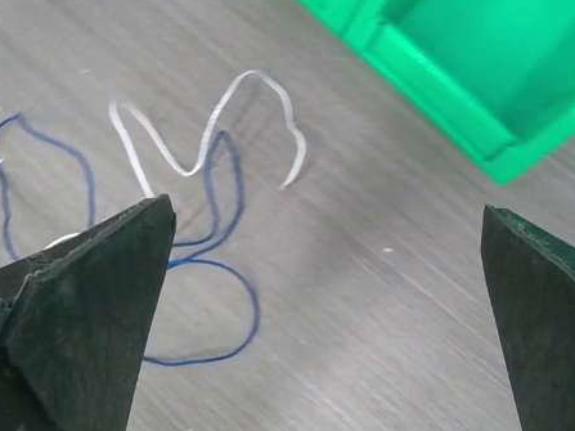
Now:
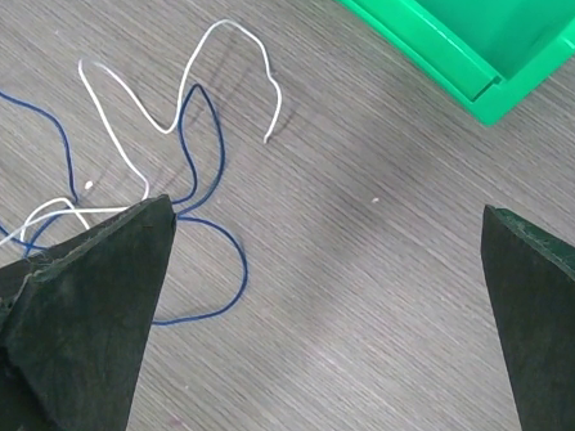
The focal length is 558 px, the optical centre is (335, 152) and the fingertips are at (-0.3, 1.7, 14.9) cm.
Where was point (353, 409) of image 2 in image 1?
out of view
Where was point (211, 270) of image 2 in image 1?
[223, 313]
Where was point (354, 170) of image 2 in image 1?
[368, 221]
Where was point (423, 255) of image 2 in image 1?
[432, 307]
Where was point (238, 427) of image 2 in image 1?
out of view
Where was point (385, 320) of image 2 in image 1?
[392, 370]
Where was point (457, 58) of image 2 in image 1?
[474, 119]
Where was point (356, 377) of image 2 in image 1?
[362, 426]
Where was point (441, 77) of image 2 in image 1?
[458, 136]
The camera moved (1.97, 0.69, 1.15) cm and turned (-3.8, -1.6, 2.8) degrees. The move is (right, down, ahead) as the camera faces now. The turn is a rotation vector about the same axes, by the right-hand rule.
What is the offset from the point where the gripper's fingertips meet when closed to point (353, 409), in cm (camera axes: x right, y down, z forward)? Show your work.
In image 1: out of view, so can't triangulate
Depth ~ 31.8 cm
Right of the camera ~ 1.0 cm
Down from the camera ~ 14.8 cm
Offset = (right, down, depth) - fingertips = (1.0, 14.8, 31.8) - (-0.3, 1.7, 14.9) = (1.3, 13.1, 16.9) cm
Between the fingers? no
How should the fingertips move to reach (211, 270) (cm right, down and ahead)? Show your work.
In image 1: (223, 313)
Lens distortion: small
Corrected for the turn = (223, 313) rotated by (3.8, 1.6, -2.8) degrees = (248, 278)
Shift in x = 248 - 211 = 37 px
Pixels from centre = 248 - 335 = -87 px
Depth = (focal length * move right - pixels from centre * move ahead) / shift = (558 * 1.97 - (-87) * 1.15) / 37 = (1099.26 - (-100.05)) / 37 = 1199.31 / 37 = 32.4 cm
Right of the camera = (x - centre x) * depth / focal length = (211 - 335) * 32.4 / 558 = -7.2 cm
Down from the camera = (y - centre y) * depth / focal length = (270 - 152) * 32.4 / 558 = 6.9 cm
Offset = (right, down, depth) - fingertips = (-7.2, 6.9, 32.4) - (-0.3, 1.7, 14.9) = (-6.9, 5.2, 17.5) cm
Between the fingers? no
